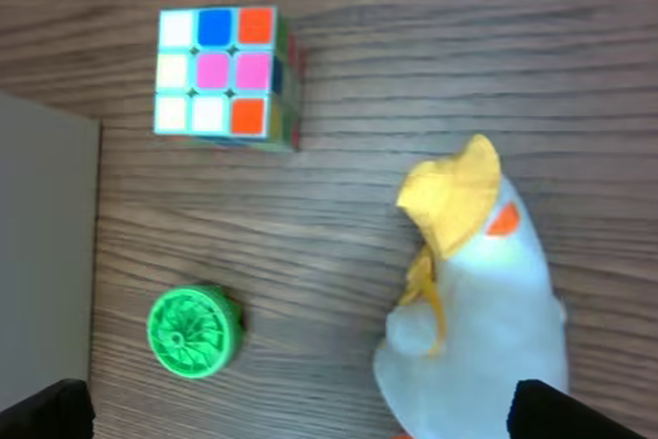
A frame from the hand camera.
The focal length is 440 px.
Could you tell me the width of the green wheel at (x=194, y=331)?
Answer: 5.3 centimeters
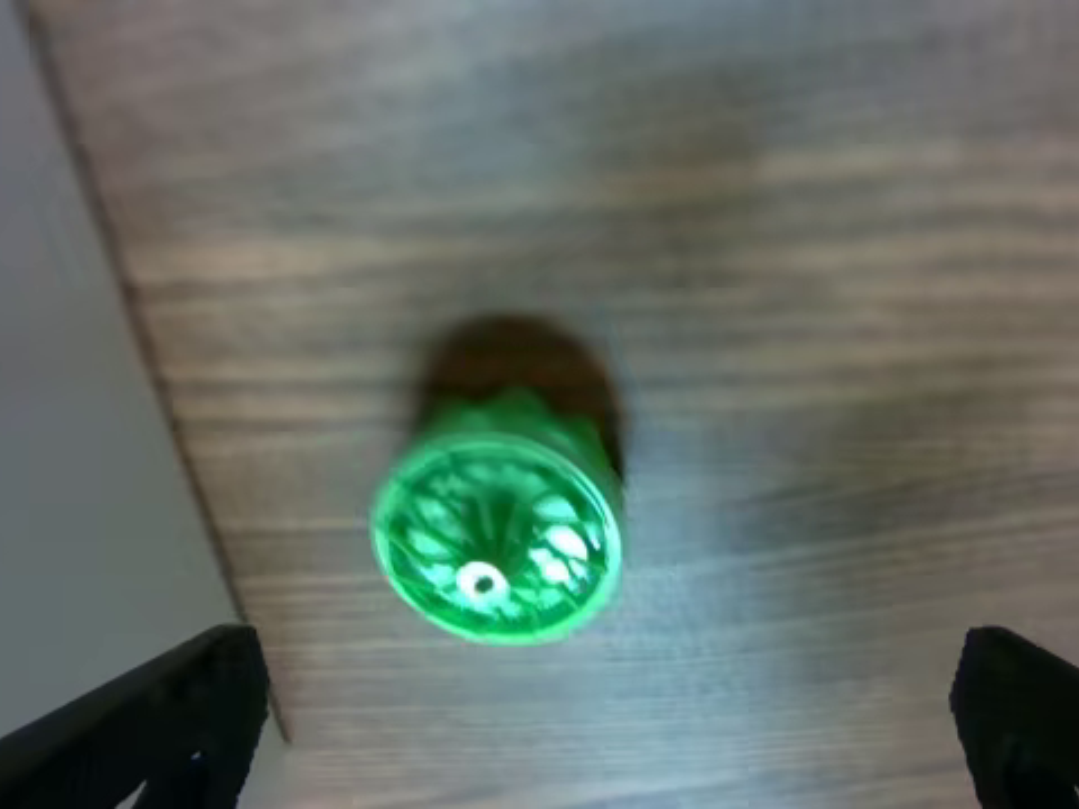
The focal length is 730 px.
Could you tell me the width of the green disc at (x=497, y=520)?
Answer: 4.9 centimeters
